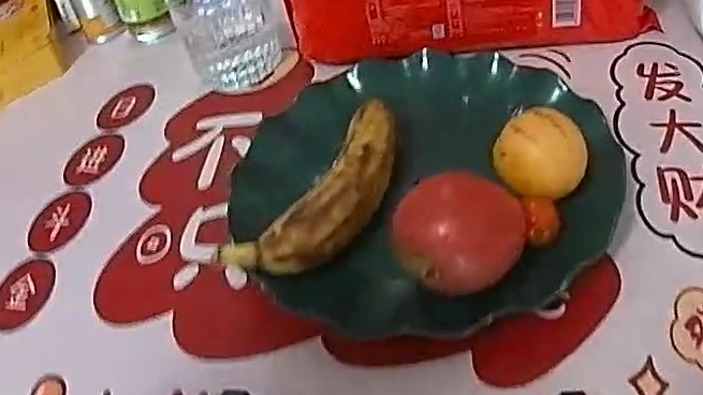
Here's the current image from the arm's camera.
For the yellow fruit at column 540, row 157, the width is 5.3 cm.
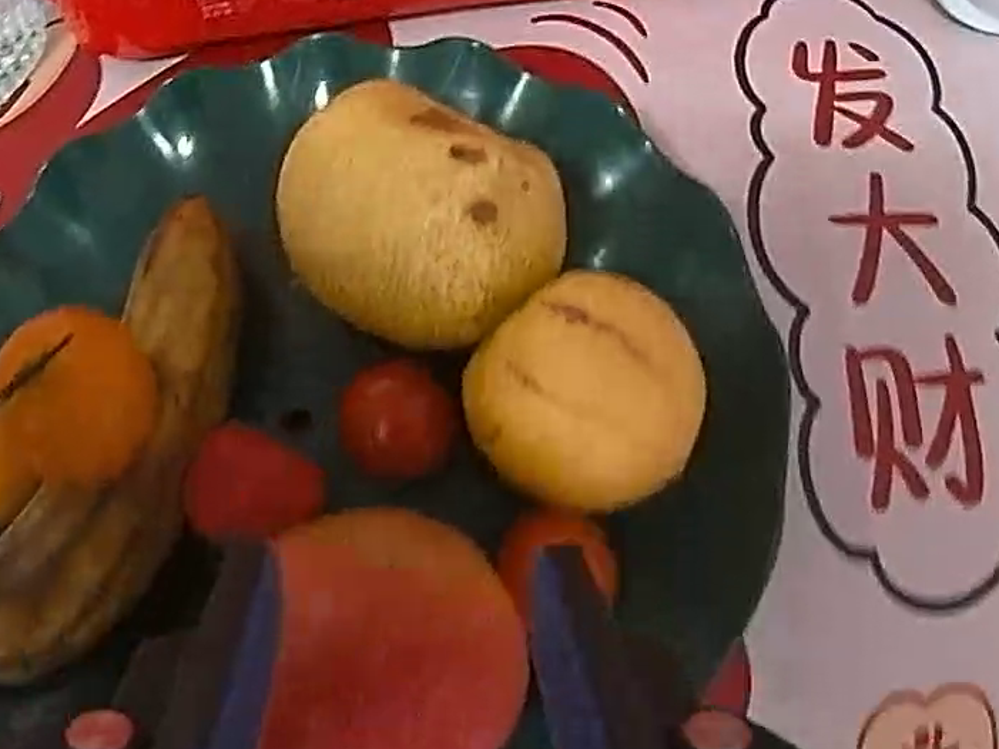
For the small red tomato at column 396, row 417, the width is 3.0 cm.
